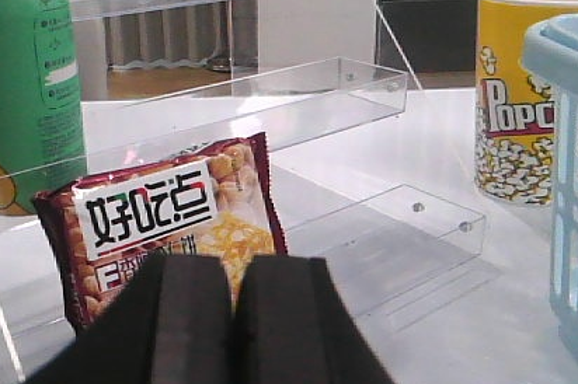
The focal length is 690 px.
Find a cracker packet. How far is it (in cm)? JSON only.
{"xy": [199, 201], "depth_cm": 38.0}
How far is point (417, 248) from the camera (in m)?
0.530
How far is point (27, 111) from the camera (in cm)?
35.9
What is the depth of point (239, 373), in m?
0.085
